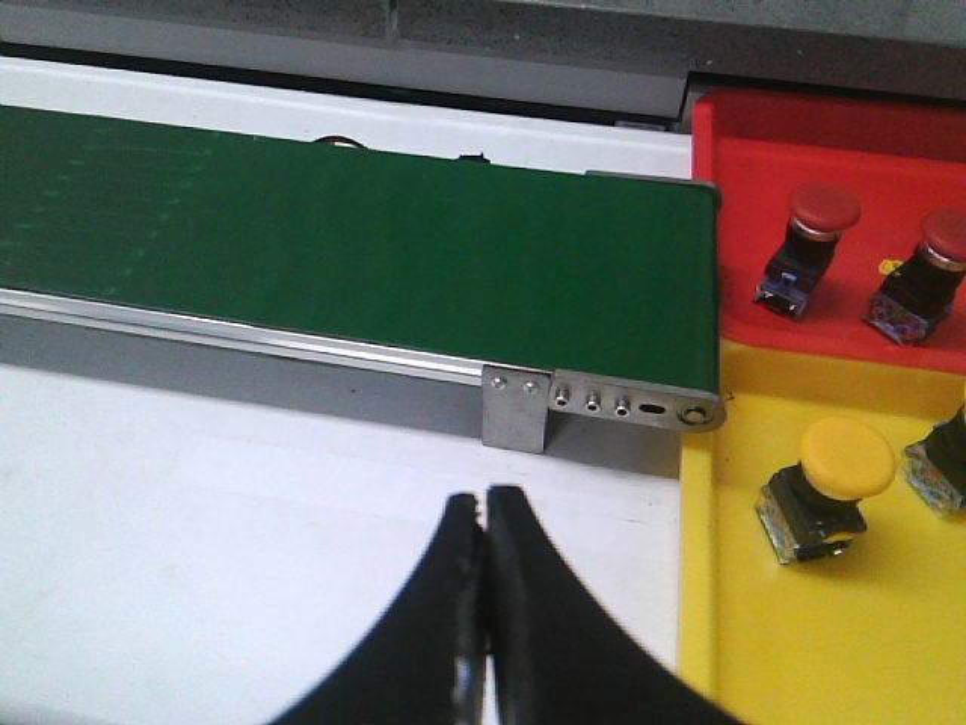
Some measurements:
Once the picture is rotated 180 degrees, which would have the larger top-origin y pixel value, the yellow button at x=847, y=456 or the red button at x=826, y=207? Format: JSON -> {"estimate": "the red button"}
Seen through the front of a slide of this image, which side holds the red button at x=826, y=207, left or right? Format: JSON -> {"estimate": "right"}
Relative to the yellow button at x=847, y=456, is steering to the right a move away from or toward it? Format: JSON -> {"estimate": "toward"}
